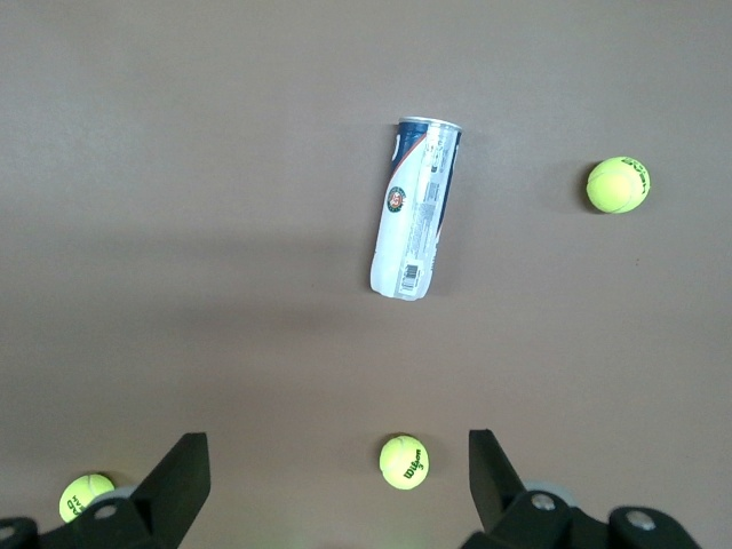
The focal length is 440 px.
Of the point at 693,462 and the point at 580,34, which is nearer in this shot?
the point at 580,34

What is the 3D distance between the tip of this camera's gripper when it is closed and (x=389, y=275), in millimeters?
368

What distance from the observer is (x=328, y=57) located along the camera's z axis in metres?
0.54

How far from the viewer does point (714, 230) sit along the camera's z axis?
22.55 inches

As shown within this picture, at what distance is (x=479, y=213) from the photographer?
57.7 centimetres

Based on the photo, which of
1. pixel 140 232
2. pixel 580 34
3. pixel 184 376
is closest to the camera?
pixel 580 34

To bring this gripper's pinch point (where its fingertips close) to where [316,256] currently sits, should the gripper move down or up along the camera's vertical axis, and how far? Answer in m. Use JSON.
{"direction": "up", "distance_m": 0.086}

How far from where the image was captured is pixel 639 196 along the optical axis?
0.51 metres

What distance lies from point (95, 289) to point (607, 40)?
737 mm

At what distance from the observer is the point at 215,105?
55.6cm

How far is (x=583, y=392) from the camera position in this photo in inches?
24.47

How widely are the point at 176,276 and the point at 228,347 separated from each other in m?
0.12

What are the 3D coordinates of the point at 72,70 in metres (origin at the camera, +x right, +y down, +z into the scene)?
(-0.372, -0.259, 0.551)

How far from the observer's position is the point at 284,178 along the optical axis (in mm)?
573

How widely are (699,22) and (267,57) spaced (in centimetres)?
52.1

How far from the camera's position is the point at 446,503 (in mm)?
661

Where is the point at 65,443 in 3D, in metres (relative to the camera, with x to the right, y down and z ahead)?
(-0.452, 0.249, 0.654)

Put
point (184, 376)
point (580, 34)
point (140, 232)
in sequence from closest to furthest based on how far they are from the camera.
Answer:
point (580, 34) < point (140, 232) < point (184, 376)

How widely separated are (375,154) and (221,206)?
0.21m

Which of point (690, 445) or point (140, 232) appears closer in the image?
point (140, 232)

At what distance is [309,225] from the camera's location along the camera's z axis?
58.5 cm

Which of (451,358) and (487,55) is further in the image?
(451,358)

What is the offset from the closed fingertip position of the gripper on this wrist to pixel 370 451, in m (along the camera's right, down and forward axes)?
(0.013, 0.197, 0.483)

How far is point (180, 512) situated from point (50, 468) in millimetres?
719

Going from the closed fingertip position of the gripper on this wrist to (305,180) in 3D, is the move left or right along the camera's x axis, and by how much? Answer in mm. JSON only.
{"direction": "left", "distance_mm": 70}

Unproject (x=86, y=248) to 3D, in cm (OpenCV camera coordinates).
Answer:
(-38.3, -3.7, 59.5)

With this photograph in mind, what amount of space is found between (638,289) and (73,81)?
0.78 m
